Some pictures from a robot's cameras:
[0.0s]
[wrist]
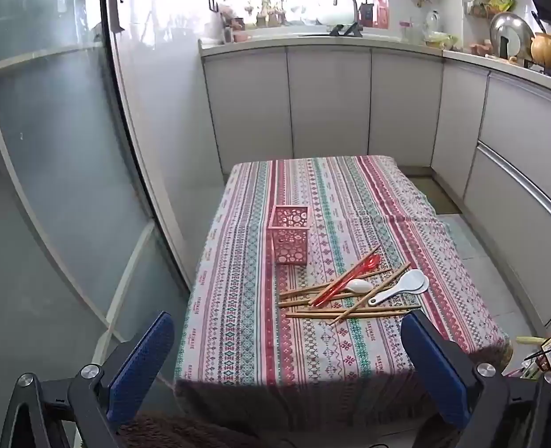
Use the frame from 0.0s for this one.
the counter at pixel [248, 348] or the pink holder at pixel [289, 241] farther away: The pink holder
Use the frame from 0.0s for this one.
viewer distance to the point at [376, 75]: 112.7 centimetres
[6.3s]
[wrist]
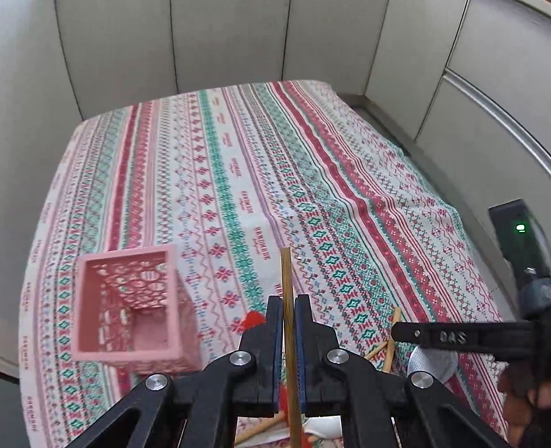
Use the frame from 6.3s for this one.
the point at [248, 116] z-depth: 47.3 centimetres
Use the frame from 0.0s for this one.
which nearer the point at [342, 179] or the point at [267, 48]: The point at [342, 179]
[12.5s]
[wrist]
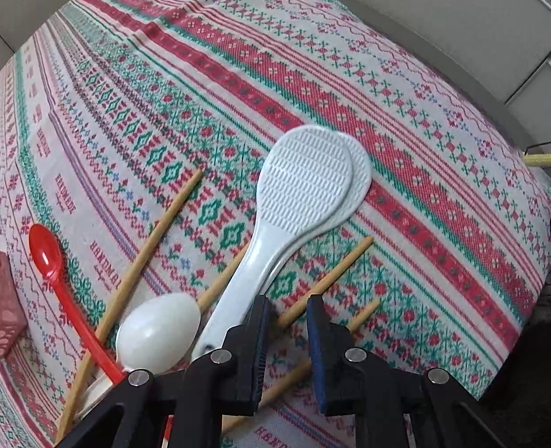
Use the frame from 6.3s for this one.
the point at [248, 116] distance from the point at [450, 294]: 43.3 centimetres
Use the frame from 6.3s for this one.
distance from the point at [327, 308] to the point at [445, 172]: 79.5 centimetres
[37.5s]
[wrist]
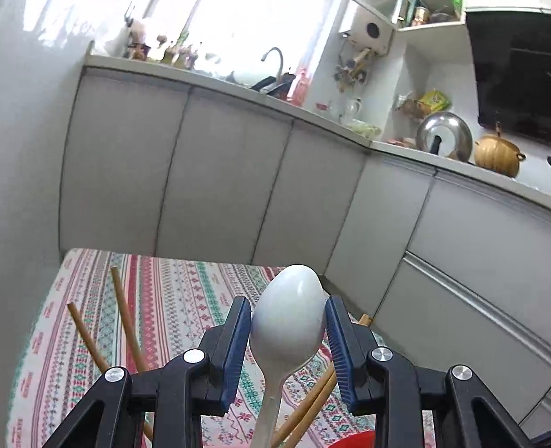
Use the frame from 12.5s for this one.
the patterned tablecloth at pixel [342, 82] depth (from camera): 16.1 centimetres
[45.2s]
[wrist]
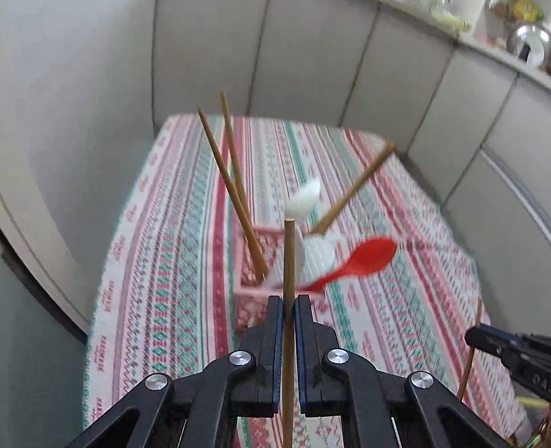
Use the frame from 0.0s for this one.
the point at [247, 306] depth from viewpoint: 49.3 centimetres
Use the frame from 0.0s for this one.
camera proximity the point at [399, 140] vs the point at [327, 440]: The point at [327, 440]
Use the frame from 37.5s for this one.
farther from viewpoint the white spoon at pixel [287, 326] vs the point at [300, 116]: The point at [300, 116]
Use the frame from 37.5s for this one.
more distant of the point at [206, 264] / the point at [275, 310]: The point at [206, 264]
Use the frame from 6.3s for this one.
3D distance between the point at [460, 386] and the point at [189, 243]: 34.3 centimetres
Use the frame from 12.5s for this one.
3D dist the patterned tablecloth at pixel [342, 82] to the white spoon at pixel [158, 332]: 18.5 centimetres
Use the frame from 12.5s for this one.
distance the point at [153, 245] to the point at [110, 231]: 3.4 centimetres
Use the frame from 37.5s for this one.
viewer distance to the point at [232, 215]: 103.9 centimetres
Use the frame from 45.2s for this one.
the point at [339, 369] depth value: 7.0 centimetres
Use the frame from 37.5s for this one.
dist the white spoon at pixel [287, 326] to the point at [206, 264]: 52.6 centimetres
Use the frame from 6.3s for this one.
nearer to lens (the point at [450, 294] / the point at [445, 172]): The point at [450, 294]
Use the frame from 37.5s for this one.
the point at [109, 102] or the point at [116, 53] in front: The point at [109, 102]
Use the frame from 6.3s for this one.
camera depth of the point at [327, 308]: 26.0 centimetres
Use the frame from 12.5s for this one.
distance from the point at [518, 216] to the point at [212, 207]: 20.2 centimetres
